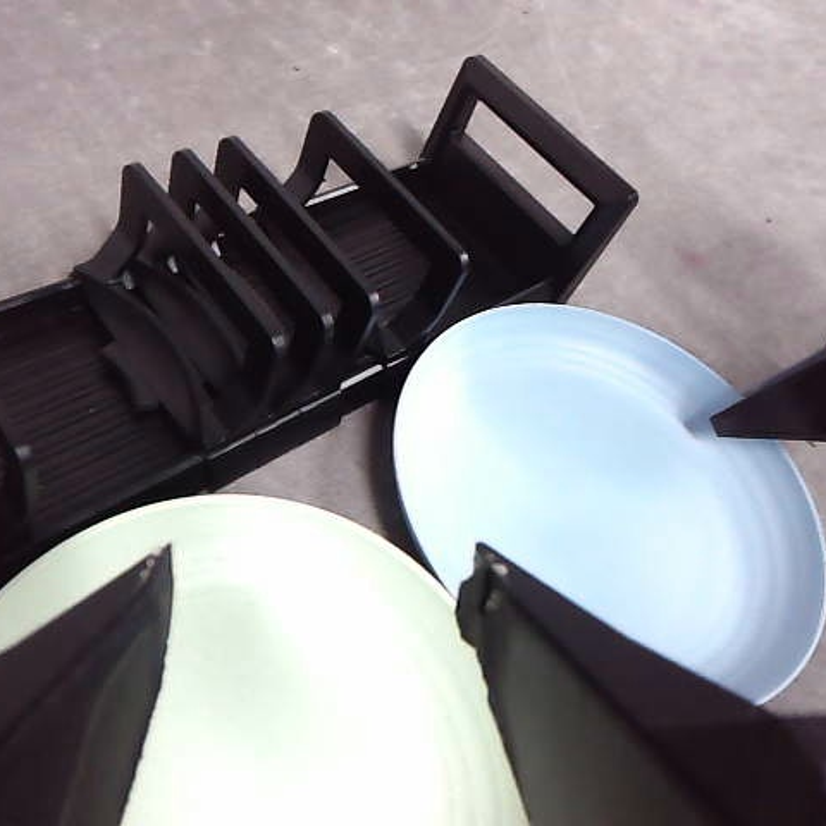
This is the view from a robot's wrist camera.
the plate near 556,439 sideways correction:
Right by 0.11m.
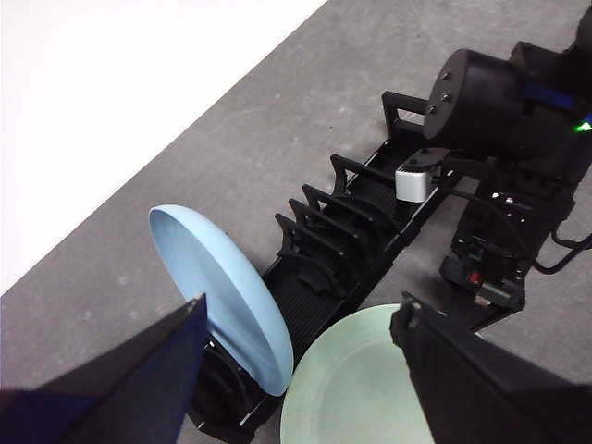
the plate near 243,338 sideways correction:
Left by 0.06m.
